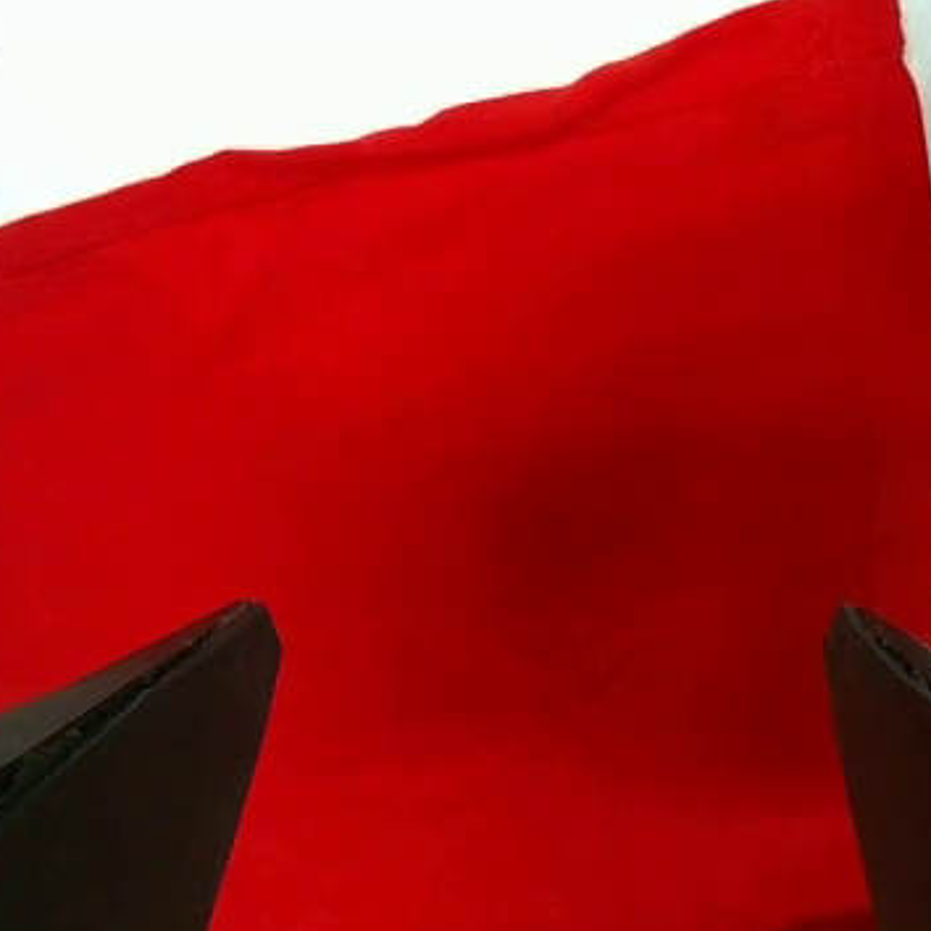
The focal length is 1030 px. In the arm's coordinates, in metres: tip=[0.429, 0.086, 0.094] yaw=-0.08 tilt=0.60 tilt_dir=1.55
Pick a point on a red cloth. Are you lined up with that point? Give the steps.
Red cloth: at (548, 395)
Where the gripper would land if lowered straight down: (579, 489)
Error right in the picture ≈ -0.007 m
Error up in the picture ≈ 0.022 m
Picture right, in the arm's axes = (cos(yaw), sin(yaw)) = (cos(-0.08), sin(-0.08)) = (0.997, -0.080)
Picture up, in the arm's axes = (-sin(yaw), cos(yaw)) = (0.080, 0.997)
Move = error right × picture right + error up × picture up = -0.007 × (0.997, -0.080) + 0.022 × (0.080, 0.997) = (-0.005, 0.022) m
Goal = tip + move = (0.429, 0.086) + (-0.005, 0.022) = (0.424, 0.108) m
Length of the move = √((-0.005)² + 0.022²) = 0.023 m
Lined up (within 0.02 m)? 0.023 ≥ 0.02, so no
